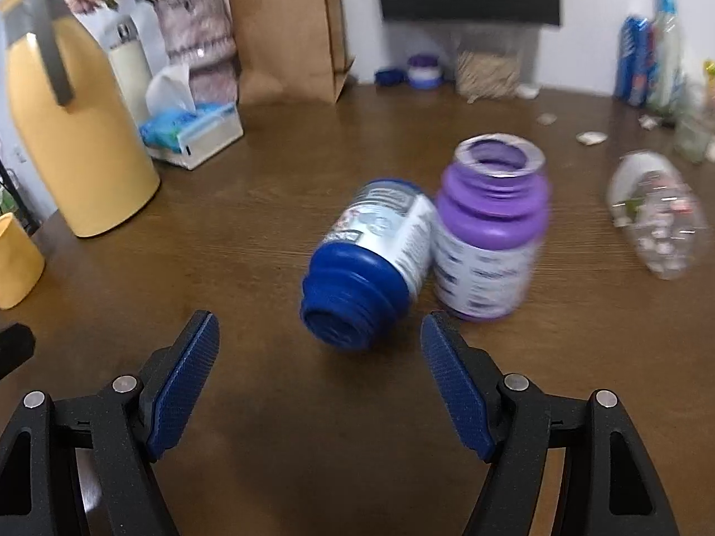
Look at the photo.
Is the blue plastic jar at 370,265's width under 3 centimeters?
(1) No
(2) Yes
(1)
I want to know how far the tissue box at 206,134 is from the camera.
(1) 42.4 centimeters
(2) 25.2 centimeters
(1)
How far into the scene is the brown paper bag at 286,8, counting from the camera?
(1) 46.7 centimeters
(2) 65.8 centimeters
(1)
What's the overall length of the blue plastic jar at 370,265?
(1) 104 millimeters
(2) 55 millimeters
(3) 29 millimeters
(1)
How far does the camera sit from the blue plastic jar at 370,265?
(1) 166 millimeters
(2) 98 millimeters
(1)
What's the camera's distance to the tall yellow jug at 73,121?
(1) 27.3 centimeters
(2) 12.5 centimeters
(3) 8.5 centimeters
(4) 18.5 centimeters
(1)
